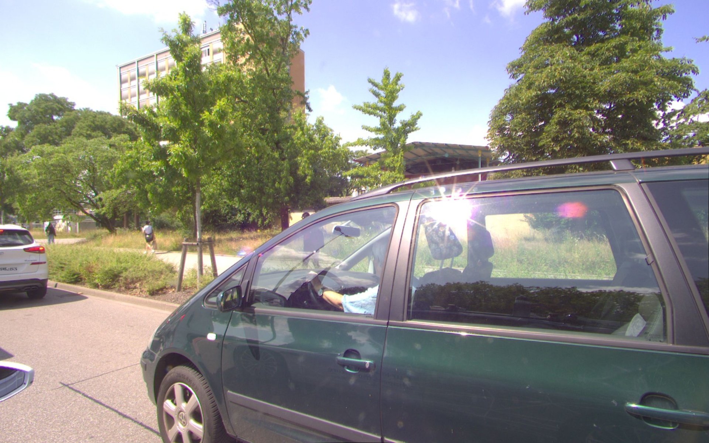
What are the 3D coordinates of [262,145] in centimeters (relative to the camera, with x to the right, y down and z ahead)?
(-223, -193, 873)

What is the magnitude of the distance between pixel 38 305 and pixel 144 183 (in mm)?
12118

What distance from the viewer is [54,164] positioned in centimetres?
2670

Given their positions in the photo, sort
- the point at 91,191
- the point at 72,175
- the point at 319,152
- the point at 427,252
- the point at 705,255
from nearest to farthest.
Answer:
the point at 705,255 → the point at 427,252 → the point at 319,152 → the point at 72,175 → the point at 91,191

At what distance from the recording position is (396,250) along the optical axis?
70.3 inches

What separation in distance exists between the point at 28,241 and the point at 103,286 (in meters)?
1.89

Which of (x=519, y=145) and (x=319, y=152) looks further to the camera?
(x=319, y=152)

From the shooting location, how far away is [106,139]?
30009 millimetres

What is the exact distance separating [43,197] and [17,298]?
74.8ft

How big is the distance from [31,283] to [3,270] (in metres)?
0.54

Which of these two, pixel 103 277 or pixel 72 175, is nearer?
pixel 103 277

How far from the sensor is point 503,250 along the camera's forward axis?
144cm

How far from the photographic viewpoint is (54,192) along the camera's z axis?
25170 millimetres

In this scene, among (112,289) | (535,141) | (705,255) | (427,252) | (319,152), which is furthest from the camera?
(319,152)

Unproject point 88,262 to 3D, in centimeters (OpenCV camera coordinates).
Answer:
(-708, 87, 963)

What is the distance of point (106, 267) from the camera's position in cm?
910

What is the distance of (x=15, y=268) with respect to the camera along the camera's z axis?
7388 millimetres

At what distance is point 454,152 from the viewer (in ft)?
149

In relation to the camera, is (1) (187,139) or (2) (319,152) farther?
(2) (319,152)

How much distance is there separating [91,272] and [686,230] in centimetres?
1127

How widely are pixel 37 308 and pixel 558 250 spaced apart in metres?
9.14

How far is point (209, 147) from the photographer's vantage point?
746 centimetres

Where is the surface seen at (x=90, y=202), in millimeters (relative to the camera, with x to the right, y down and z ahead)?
(-21812, -2042, 29923)
